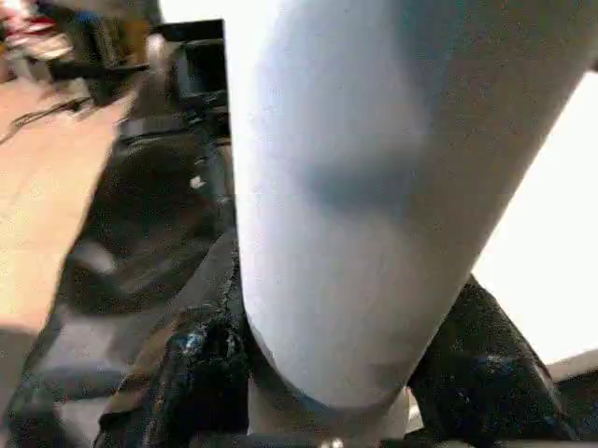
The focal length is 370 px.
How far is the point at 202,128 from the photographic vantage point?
0.30 meters

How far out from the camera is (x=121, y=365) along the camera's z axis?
17.1 cm

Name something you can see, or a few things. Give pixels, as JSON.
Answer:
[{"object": "leg", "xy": [373, 177]}]
